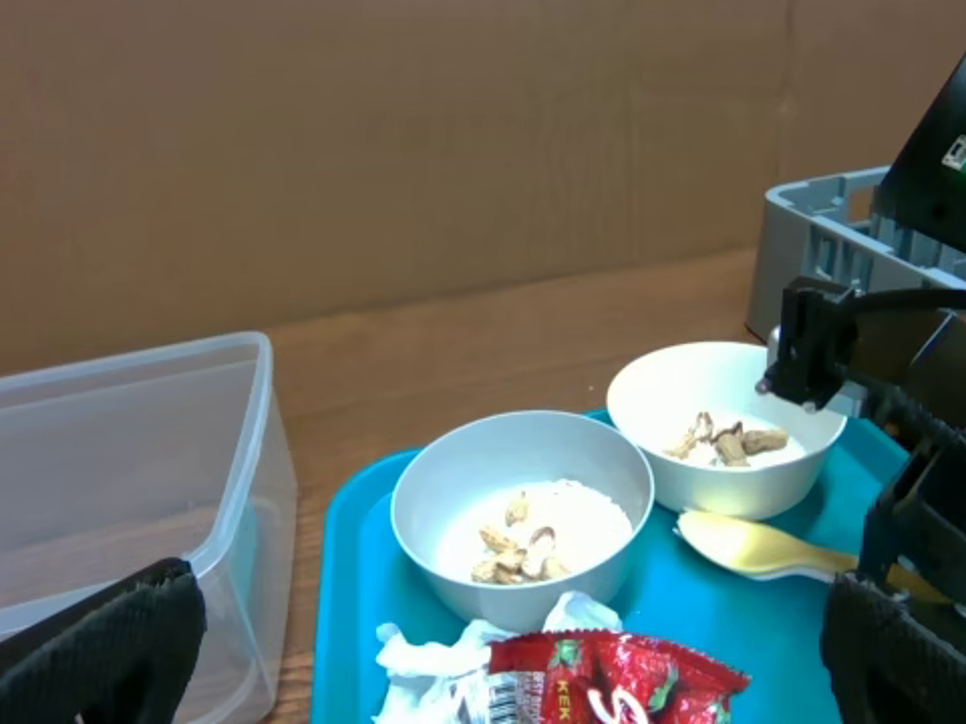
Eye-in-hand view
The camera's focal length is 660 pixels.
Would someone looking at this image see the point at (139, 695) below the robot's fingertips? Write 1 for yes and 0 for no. 1
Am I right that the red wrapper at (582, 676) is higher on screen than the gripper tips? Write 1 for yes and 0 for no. 0
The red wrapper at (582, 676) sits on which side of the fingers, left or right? Right
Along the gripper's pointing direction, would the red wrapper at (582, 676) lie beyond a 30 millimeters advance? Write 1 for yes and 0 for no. 1
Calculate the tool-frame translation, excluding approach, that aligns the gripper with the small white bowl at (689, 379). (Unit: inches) 4.1 inches right / 4.2 inches down
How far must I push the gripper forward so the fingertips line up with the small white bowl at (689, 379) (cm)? 27.5 centimeters
